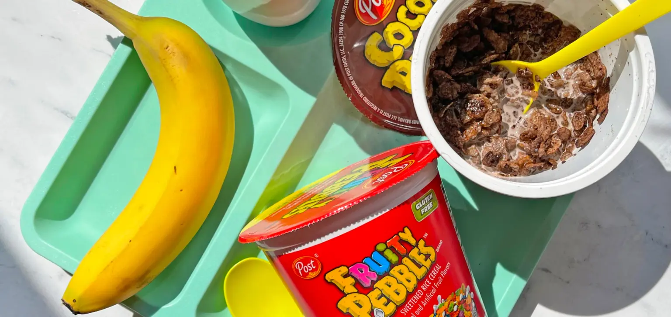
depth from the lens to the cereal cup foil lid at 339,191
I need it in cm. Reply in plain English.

Relative to the camera, the cereal cup foil lid at 339,191 sits at a depth of 25.7 centimetres.

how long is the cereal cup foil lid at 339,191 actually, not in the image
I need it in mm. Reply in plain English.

Physically, the cereal cup foil lid at 339,191 is about 102 millimetres in length.

